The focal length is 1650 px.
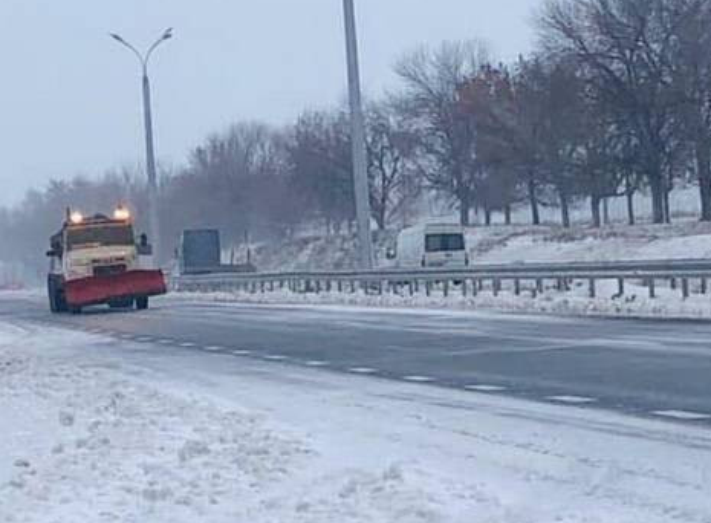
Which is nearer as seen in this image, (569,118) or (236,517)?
(236,517)

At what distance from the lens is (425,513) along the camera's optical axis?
9497 mm

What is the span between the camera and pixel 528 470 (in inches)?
445

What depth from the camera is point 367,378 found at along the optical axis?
1932 cm

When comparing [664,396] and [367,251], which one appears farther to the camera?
[367,251]

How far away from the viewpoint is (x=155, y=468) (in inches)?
456

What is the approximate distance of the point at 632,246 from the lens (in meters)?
63.1

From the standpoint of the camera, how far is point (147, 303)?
49.2 meters

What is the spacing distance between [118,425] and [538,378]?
557 centimetres

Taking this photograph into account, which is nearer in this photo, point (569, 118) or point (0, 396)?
point (0, 396)

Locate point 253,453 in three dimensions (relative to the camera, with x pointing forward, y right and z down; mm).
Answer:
(12195, -757, 1417)

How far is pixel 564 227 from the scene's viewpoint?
7808 cm

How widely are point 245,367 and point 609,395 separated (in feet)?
23.4

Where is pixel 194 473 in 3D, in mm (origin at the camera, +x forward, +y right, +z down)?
(11327, -1102, 1453)

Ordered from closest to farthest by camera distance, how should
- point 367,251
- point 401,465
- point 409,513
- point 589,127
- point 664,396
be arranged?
point 409,513, point 401,465, point 664,396, point 367,251, point 589,127

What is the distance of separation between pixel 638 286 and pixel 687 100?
29.7m

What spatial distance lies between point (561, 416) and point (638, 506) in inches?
187

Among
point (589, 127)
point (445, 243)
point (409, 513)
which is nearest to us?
point (409, 513)

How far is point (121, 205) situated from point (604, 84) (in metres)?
28.4

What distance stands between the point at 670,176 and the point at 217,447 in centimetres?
6188

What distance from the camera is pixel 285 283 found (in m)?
55.6

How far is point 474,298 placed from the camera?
128 feet

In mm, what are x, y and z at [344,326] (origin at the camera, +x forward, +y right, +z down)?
(31195, -203, 1228)
